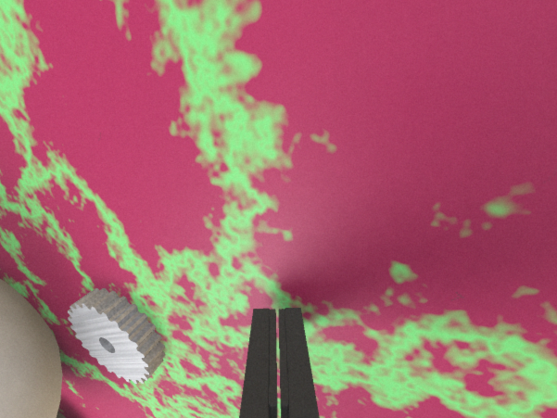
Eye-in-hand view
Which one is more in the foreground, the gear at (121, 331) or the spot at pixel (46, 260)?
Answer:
The gear at (121, 331)
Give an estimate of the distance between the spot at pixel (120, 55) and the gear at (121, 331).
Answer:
~11.9 cm
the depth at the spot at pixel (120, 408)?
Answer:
~21.9 cm
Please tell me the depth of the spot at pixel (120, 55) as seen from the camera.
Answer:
~8.4 cm
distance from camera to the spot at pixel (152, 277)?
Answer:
~12.6 cm
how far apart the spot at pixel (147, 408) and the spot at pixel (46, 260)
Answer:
~12.2 cm
